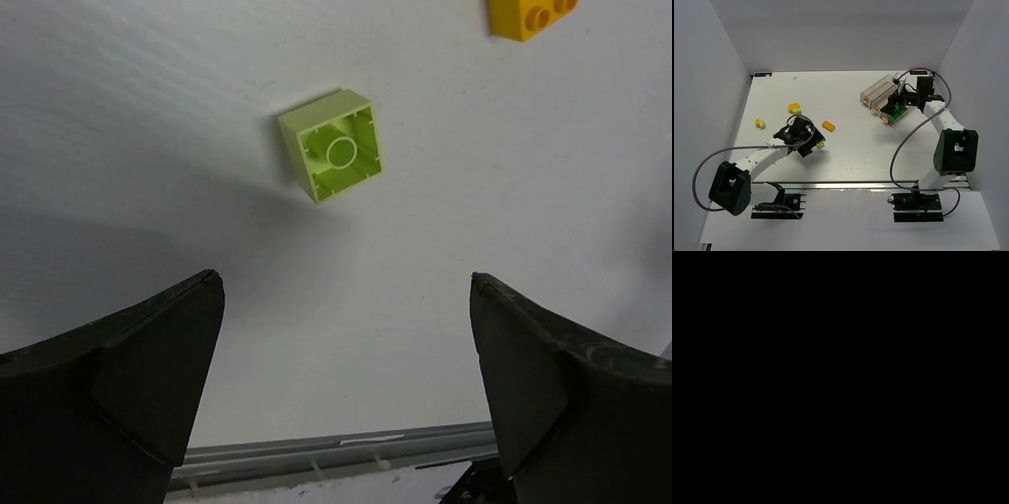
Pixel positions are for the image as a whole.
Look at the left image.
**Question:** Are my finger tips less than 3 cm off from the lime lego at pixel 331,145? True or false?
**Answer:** false

